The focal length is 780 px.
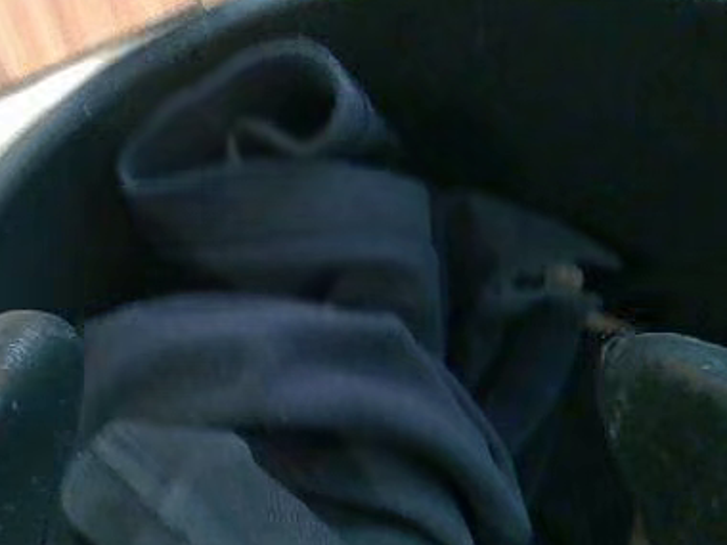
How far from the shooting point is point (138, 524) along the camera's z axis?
151 mm

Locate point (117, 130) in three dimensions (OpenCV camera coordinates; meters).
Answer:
(-0.066, -0.038, 0.200)

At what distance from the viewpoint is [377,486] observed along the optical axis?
163mm

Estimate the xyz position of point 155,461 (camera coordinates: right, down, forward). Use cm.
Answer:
(-4.3, 3.9, 15.6)

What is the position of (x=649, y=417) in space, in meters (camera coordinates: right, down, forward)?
(0.033, 0.017, 0.095)

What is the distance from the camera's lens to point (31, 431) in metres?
0.076

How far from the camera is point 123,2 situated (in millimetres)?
1015

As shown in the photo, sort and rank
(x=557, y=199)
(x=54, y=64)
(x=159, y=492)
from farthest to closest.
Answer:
(x=54, y=64), (x=557, y=199), (x=159, y=492)

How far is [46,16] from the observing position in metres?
0.996

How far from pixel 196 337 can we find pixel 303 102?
0.264 ft

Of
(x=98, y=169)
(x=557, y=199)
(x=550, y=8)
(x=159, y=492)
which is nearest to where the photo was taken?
(x=159, y=492)

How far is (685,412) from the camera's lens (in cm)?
8.7

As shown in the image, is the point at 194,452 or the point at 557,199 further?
the point at 557,199

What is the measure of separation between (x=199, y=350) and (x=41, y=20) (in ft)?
3.233

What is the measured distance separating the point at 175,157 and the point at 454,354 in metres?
0.107

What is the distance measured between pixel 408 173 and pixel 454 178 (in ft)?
0.065

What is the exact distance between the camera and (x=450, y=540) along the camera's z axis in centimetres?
16.2

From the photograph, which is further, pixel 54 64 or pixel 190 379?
pixel 54 64

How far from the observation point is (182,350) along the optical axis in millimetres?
170

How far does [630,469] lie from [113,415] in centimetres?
11.1

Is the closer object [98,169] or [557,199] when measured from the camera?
[98,169]

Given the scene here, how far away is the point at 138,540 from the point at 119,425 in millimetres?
26

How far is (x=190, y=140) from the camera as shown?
20.9 cm
